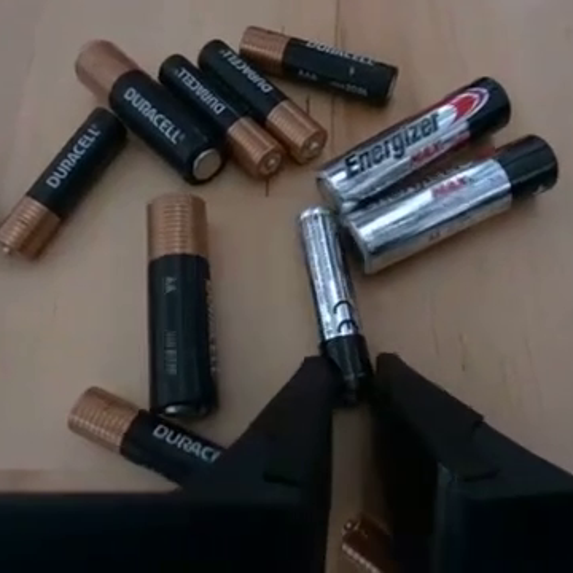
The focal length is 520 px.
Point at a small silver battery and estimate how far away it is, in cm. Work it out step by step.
Position in the image: (424, 214)
Endpoints: (353, 246), (551, 150)
Size in pixels = √((551 − 353)² + (246 − 150)²) = 220 px
Real size ≈ 4.9 cm
Depth = focal length × real size ÷ size in pixels = 520 × 4.9 ÷ 220 = 11.6 cm
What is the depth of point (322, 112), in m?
0.14
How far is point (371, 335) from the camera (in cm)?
11.3
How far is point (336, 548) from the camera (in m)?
0.10
